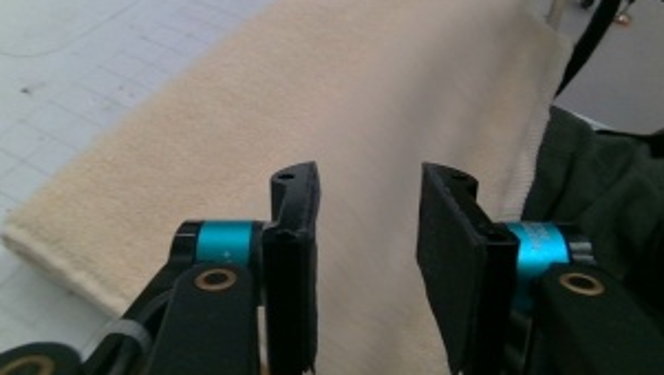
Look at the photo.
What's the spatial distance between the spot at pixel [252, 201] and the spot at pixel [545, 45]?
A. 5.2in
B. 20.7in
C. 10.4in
C
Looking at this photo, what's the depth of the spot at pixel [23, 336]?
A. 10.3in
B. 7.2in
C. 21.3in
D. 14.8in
B
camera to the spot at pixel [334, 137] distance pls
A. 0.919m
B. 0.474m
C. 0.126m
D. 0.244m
D
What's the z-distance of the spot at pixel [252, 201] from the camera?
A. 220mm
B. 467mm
A
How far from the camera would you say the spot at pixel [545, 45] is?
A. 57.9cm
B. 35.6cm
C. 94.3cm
B
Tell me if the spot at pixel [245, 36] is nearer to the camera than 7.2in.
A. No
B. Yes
A
